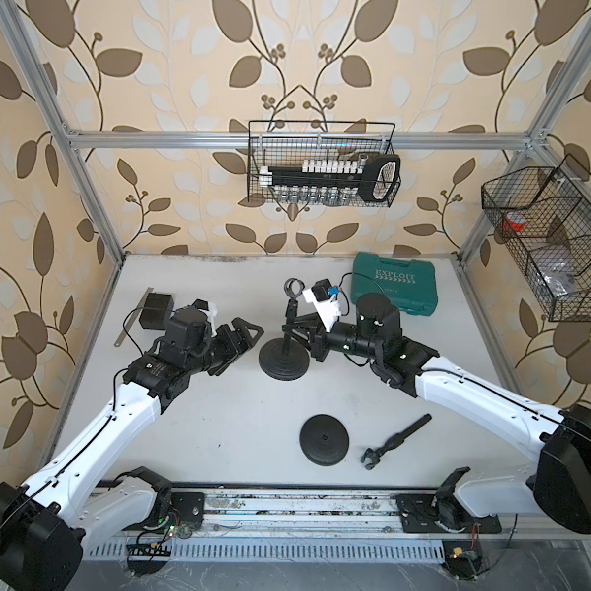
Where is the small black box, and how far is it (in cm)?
(156, 305), 106.1 cm
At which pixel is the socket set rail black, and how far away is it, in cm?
(313, 181), 86.0 cm
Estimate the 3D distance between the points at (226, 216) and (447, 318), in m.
0.738
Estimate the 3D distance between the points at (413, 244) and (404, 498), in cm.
78.2
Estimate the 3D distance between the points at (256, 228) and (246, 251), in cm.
10.5
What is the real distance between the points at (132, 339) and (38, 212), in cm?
45.4
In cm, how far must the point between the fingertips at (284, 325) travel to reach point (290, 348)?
7.1
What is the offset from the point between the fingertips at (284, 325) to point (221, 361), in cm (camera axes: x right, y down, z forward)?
-12.0, 6.2, -6.2
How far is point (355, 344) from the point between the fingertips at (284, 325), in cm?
15.4
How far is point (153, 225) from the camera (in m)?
1.175
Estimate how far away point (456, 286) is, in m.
1.160
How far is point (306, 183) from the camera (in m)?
0.868
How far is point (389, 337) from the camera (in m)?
0.599
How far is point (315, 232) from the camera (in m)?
1.195
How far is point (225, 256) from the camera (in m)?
1.227
